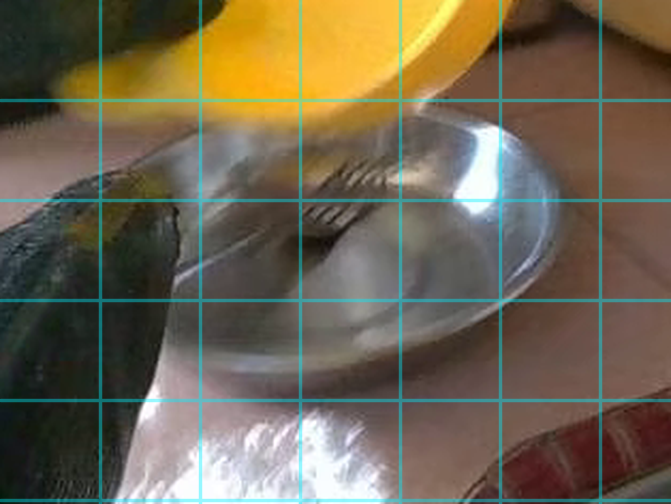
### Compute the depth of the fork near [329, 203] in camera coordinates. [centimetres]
The scene depth at the fork near [329, 203] is 35.2 cm.

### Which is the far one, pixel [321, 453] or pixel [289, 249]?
Checking pixel [321, 453] against pixel [289, 249], the farther from the camera turns out to be pixel [289, 249].

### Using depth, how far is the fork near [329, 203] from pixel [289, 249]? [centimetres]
The real-world distance between the fork near [329, 203] and pixel [289, 249] is approximately 3.3 cm.

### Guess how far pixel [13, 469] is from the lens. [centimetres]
Along the camera's viewing axis, pixel [13, 469] is 6.4 cm out.

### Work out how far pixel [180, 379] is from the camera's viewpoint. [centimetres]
Measured from the camera, pixel [180, 379] is 27.8 cm away.

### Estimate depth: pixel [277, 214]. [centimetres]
The image puts pixel [277, 214] at a depth of 34.7 cm.

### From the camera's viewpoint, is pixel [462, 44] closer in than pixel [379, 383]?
Yes

